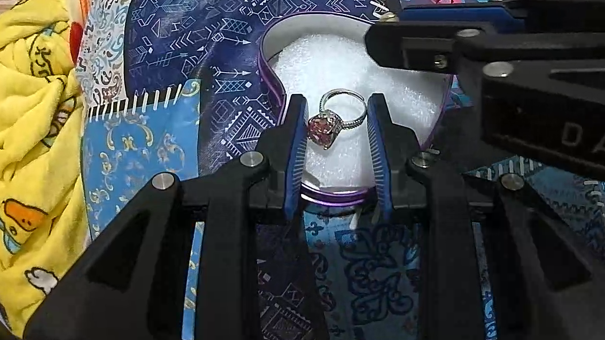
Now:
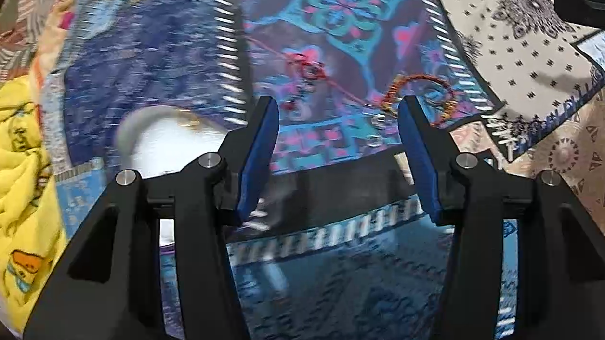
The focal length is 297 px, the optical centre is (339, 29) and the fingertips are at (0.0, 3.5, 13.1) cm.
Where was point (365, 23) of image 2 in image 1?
out of view
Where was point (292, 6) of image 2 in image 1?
out of view
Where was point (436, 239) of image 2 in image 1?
[571, 181]
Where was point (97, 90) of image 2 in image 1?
[194, 0]
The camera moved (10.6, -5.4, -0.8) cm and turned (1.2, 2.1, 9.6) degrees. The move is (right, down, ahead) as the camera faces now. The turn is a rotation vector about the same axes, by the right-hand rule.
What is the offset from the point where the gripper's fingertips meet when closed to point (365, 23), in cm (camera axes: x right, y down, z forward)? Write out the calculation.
Same point in image 1: out of view, so can't triangulate
Estimated depth ~ 26.4 cm
Right of the camera = (x - centre x) * depth / focal length = (365 - 339) * 26.4 / 297 = 2.3 cm
Down from the camera = (y - centre y) * depth / focal length = (23 - 29) * 26.4 / 297 = -0.5 cm
Offset = (right, down, depth) - fingertips = (2.3, -0.5, 26.4) - (0.0, 3.5, 13.1) = (2.3, -4.0, 13.3) cm
Is that point where the fingertips would close? no
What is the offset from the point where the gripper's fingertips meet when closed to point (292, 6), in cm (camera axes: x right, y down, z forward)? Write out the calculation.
Same point in image 1: out of view, so can't triangulate
Estimated depth ~ 26.7 cm
Right of the camera = (x - centre x) * depth / focal length = (292 - 339) * 26.7 / 297 = -4.2 cm
Down from the camera = (y - centre y) * depth / focal length = (6 - 29) * 26.7 / 297 = -2.1 cm
Offset = (right, down, depth) - fingertips = (-4.2, -2.1, 26.7) - (0.0, 3.5, 13.1) = (-4.2, -5.6, 13.6) cm
Is that point where the fingertips would close? no
